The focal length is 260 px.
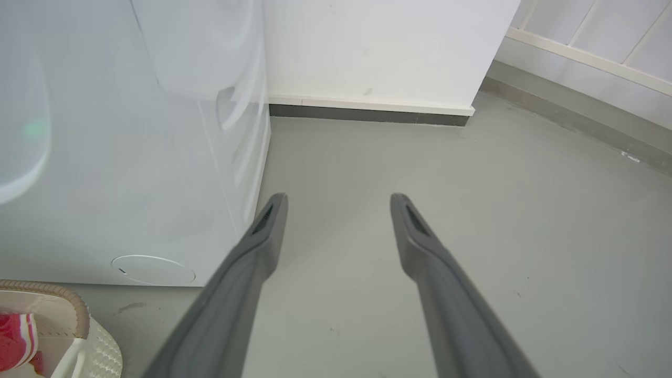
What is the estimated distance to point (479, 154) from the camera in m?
0.827

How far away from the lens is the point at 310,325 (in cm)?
43.8

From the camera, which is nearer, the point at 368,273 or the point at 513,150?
the point at 368,273

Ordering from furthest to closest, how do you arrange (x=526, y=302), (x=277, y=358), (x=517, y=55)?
(x=517, y=55)
(x=526, y=302)
(x=277, y=358)

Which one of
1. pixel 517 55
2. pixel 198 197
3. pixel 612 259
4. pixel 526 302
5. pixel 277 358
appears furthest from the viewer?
pixel 517 55

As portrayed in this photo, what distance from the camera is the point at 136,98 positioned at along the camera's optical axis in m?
0.188

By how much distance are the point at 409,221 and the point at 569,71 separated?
1568 mm

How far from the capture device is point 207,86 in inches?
10.95

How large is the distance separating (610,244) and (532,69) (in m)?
0.969

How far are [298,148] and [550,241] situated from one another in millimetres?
697

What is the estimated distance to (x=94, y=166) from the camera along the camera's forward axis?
0.231 meters

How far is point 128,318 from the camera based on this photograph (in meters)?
0.412

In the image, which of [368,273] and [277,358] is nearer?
[277,358]

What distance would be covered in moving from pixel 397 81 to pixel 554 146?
625 millimetres

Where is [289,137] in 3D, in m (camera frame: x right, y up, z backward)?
(-0.140, 0.150, -0.802)

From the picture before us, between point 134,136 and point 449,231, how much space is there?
0.604 meters

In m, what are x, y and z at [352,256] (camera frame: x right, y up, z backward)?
(0.036, -0.147, -0.537)

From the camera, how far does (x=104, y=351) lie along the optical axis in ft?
1.002

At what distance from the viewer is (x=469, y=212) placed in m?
0.651

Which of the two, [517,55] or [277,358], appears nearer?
[277,358]

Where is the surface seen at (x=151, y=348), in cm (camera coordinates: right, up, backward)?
(-28.3, -25.2, -38.6)

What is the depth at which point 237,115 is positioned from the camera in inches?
15.97

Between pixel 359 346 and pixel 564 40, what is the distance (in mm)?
1492
